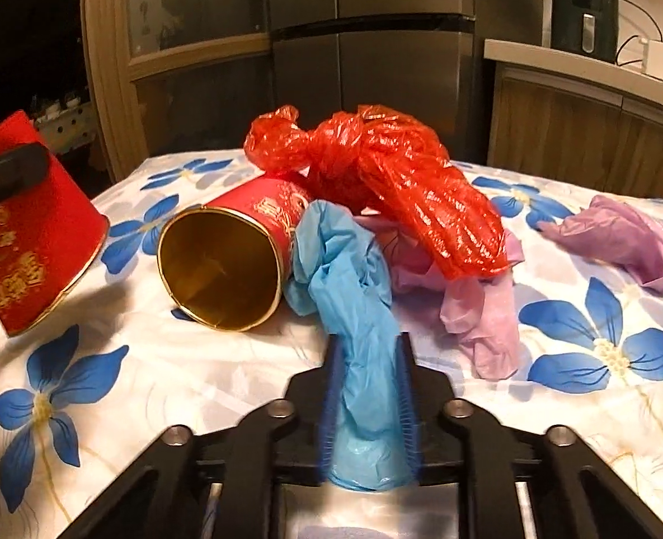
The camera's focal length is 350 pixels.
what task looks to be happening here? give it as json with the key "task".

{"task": "picking up crumpled plastic bags from a table"}

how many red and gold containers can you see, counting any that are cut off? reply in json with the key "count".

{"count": 2}

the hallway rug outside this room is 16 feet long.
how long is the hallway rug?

16 feet

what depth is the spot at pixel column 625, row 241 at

161 millimeters

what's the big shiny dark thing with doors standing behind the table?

it looks like a fridge.

